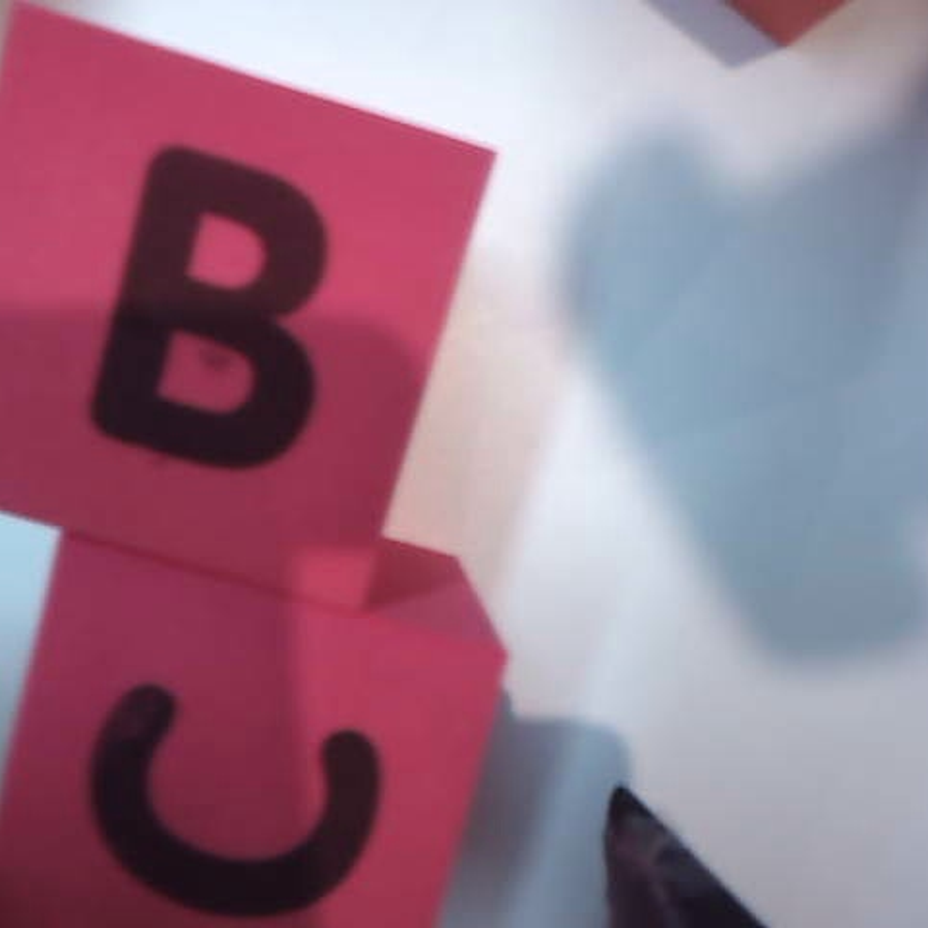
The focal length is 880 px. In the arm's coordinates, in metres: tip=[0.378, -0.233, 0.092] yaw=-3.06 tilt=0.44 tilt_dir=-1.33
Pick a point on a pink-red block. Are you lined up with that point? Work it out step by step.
Pink-red block: at (236, 754)
Where the gripper would land: (272, 808)
Gap right in the image ≈ -0.003 m
Gap up in the image ≈ 0.006 m
Image right, in the arm's axes = (cos(yaw), sin(yaw)) = (cos(-3.06), sin(-3.06)) = (-0.997, -0.082)
Image up, in the arm's axes = (-sin(yaw), cos(yaw)) = (0.082, -0.997)
Move = gap right * image right + gap up * image up = -0.003 * (-0.997, -0.082) + 0.006 * (0.082, -0.997) = (0.003, -0.006) m
Target = tip + move = (0.378, -0.233) + (0.003, -0.006) = (0.381, -0.239) m
Distance to move = sqrt(0.003^2 + (-0.006)^2) = 0.007 m
Lined up (within 0.02 m)? 0.007 < 0.02, so yes
